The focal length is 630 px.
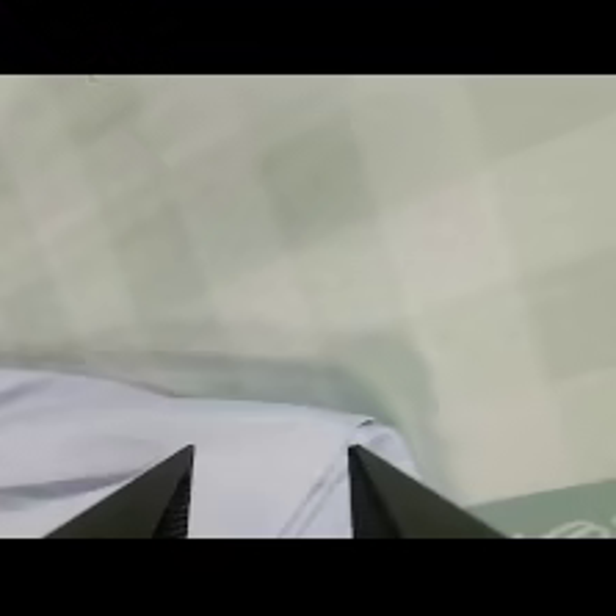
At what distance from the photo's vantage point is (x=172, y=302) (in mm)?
285

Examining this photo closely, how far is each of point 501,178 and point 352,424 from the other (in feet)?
0.370

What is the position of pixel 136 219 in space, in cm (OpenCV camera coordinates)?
(-7.7, -4.0, 28.2)

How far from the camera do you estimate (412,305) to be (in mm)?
247

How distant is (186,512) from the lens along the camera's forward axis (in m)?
0.177

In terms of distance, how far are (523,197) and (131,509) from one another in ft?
0.547

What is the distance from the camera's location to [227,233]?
268 mm

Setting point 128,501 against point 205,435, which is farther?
point 205,435

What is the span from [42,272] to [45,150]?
0.191 ft

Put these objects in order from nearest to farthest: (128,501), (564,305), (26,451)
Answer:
(128,501) → (564,305) → (26,451)

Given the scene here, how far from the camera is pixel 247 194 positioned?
261 mm

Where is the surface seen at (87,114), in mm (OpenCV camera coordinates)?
(-97, -85, 279)

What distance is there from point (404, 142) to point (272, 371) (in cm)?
10.8

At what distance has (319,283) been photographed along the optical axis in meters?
0.258

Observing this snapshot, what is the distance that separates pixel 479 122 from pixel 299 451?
0.151 meters

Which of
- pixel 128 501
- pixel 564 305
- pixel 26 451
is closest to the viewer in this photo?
pixel 128 501

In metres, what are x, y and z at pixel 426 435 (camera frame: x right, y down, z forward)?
(0.048, 0.051, 0.257)

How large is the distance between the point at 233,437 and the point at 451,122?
6.40 inches

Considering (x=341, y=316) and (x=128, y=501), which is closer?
(x=128, y=501)

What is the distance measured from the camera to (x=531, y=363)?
237 mm

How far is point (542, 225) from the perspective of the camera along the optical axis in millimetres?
226

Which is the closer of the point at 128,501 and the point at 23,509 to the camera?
the point at 128,501

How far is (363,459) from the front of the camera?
18.0 cm
